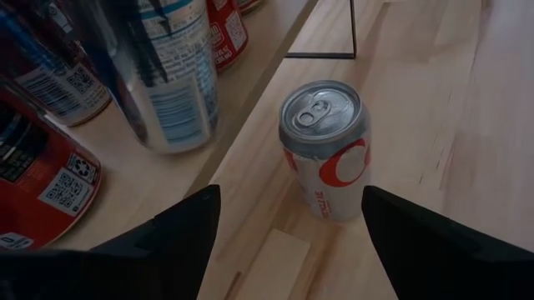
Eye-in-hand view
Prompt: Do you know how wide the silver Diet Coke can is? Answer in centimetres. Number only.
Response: 6.0

